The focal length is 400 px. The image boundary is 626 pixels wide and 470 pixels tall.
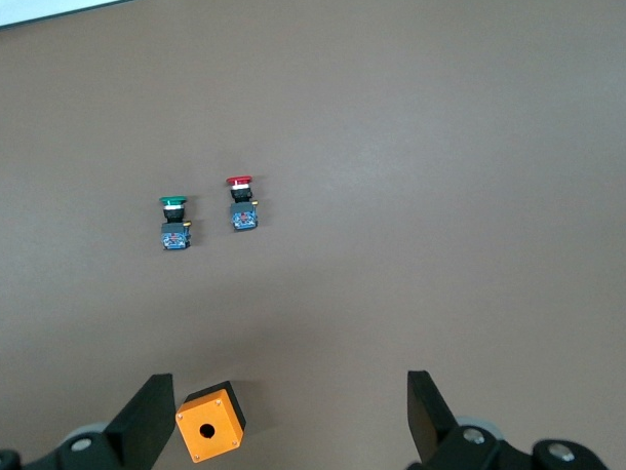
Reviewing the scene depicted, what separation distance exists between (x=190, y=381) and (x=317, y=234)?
12.07 inches

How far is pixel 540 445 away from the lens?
0.323 feet

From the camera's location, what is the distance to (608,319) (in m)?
0.623

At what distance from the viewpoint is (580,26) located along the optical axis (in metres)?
0.591

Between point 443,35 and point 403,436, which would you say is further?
point 403,436

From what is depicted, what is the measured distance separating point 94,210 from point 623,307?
0.842m

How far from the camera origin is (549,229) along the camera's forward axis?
612 mm

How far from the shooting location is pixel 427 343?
0.624 meters

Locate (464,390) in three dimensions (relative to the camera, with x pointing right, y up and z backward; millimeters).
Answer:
(242, -249, -629)

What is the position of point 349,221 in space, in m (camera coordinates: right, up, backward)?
(0.056, 0.021, -0.611)

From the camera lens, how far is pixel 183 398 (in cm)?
62.8

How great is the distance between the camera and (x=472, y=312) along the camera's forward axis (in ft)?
2.038

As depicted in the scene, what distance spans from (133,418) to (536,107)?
2.204 feet

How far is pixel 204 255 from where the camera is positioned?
24.14 inches

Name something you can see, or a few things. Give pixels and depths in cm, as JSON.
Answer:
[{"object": "orange box", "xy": [210, 435], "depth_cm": 57.2}]

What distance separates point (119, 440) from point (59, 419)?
663 mm
